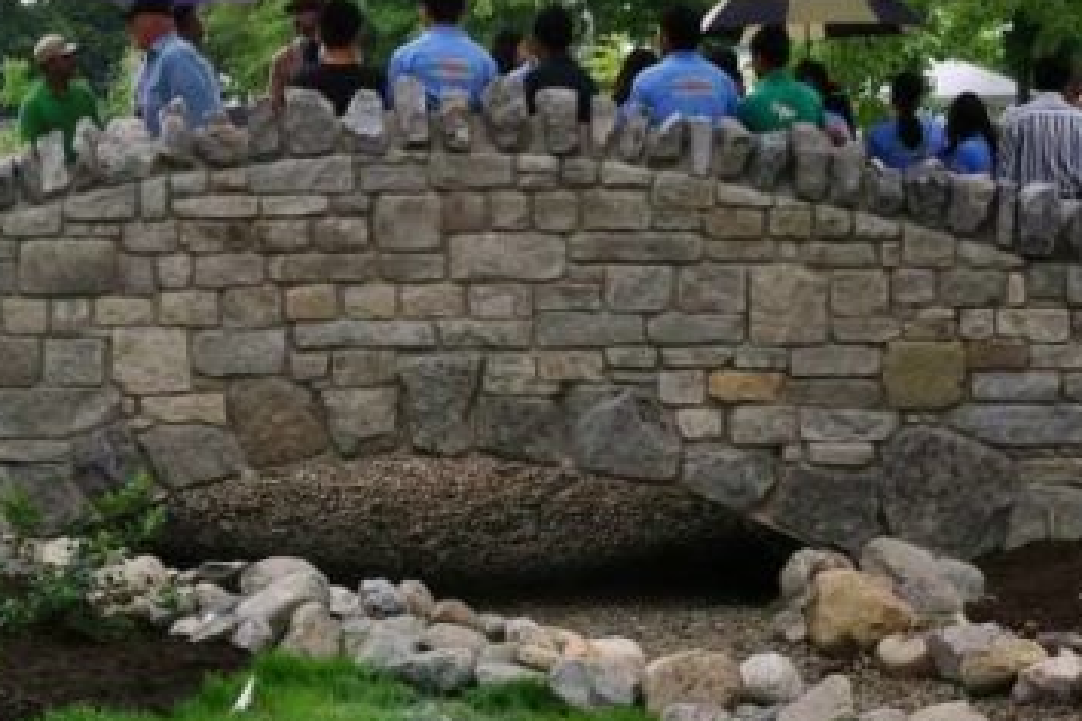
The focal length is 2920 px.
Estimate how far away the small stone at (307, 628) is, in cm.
883.6
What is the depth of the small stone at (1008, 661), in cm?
923.4
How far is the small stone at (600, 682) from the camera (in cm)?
841.4
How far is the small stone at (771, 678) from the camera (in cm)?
857.8
